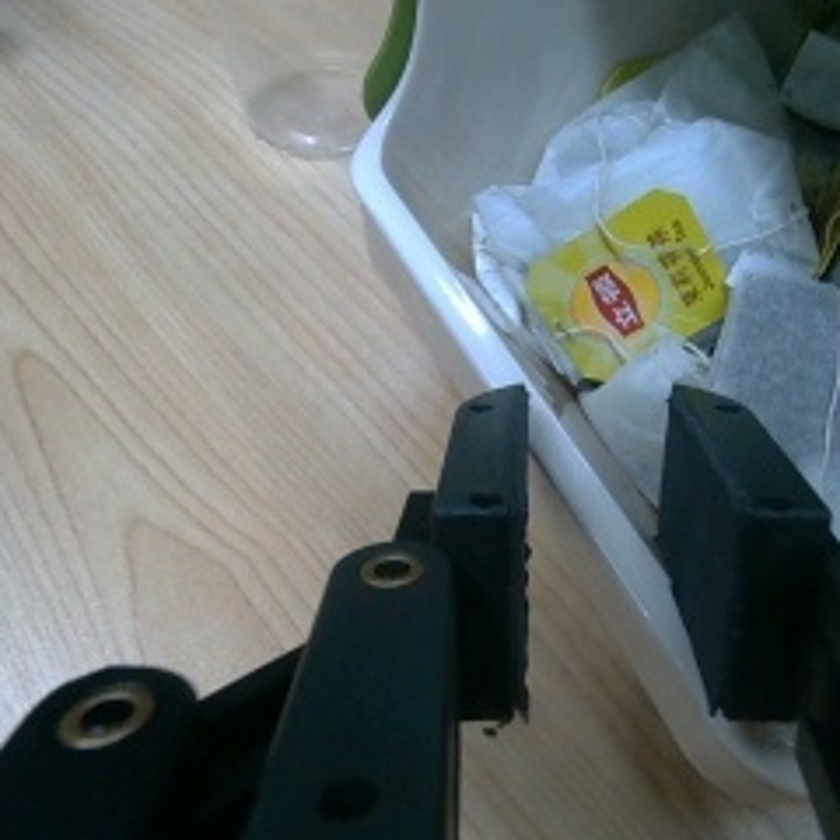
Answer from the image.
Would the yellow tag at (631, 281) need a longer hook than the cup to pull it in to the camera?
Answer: No.
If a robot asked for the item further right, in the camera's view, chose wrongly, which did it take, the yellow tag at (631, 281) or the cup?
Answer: The cup.
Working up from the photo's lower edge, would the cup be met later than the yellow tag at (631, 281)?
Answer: Yes.
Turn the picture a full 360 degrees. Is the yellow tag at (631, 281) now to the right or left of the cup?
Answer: Right.
